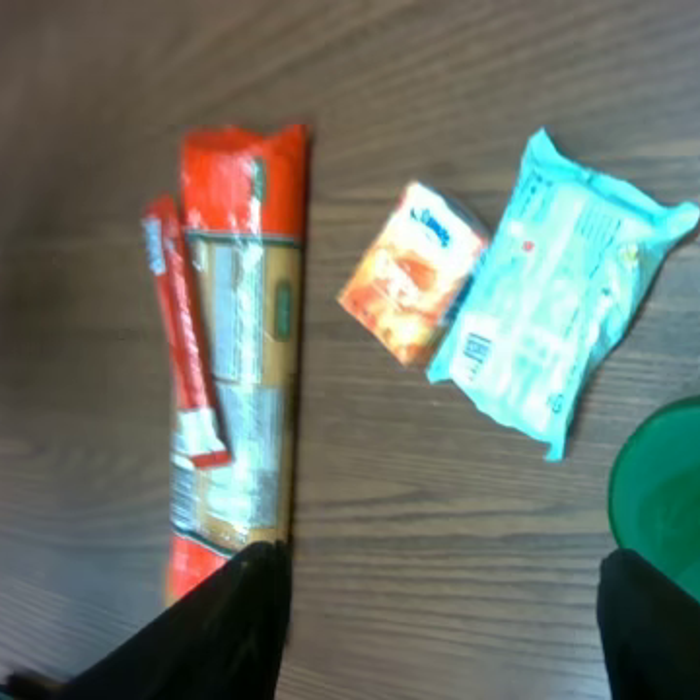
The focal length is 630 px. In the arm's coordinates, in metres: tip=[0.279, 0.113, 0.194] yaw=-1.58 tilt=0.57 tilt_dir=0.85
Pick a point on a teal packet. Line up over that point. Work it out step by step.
Teal packet: at (586, 240)
Spot straight below the gripper: (649, 400)
Error right in the image ≈ -0.025 m
Error up in the image ≈ 0.070 m
Image right, in the arm's axes = (cos(yaw), sin(yaw)) = (cos(-1.58), sin(-1.58)) = (-0.009, -1.000)
Image up, in the arm's axes = (-sin(yaw), cos(yaw)) = (1.000, -0.009)
Move = error right * image right + error up * image up = -0.025 * (-0.009, -1.000) + 0.070 * (1.000, -0.009) = (0.070, 0.024) m
New position = tip + move = (0.279, 0.113) + (0.070, 0.024) = (0.349, 0.137) m
Length of the move = sqrt(0.070^2 + 0.024^2) = 0.074 m
Already lined up (within 0.02 m)? 0.074 >= 0.02, so no
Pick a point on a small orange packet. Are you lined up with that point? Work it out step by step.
Small orange packet: at (413, 273)
Spot straight below the gripper: (649, 400)
Error right in the image ≈ -0.108 m
Error up in the image ≈ 0.057 m
Image right, in the arm's axes = (cos(yaw), sin(yaw)) = (cos(-1.58), sin(-1.58)) = (-0.009, -1.000)
Image up, in the arm's axes = (-sin(yaw), cos(yaw)) = (1.000, -0.009)
Move = error right * image right + error up * image up = -0.108 * (-0.009, -1.000) + 0.057 * (1.000, -0.009) = (0.058, 0.107) m
New position = tip + move = (0.279, 0.113) + (0.058, 0.107) = (0.337, 0.220) m
Length of the move = sqrt(0.058^2 + 0.107^2) = 0.122 m
Lined up (within 0.02 m)? 0.122 >= 0.02, so no
